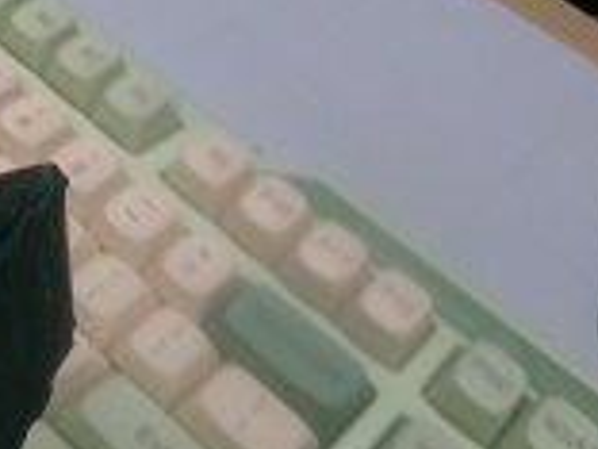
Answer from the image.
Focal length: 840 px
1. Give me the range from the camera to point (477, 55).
Point (477, 55) appears at a camera distance of 37.2 centimetres.
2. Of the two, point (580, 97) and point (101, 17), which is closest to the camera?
For point (580, 97) versus point (101, 17), closer to the camera is point (101, 17).
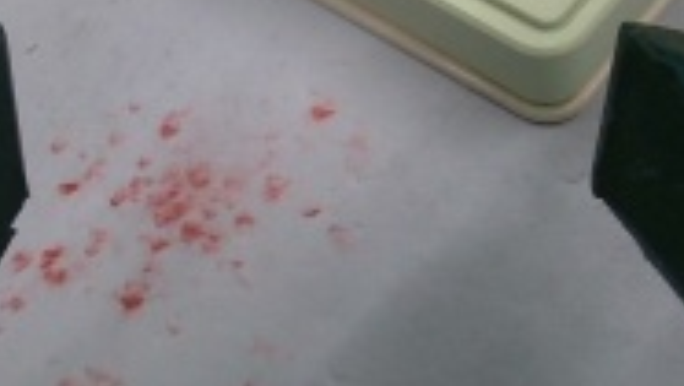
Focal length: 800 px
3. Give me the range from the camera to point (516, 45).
Point (516, 45) appears at a camera distance of 12.8 centimetres.
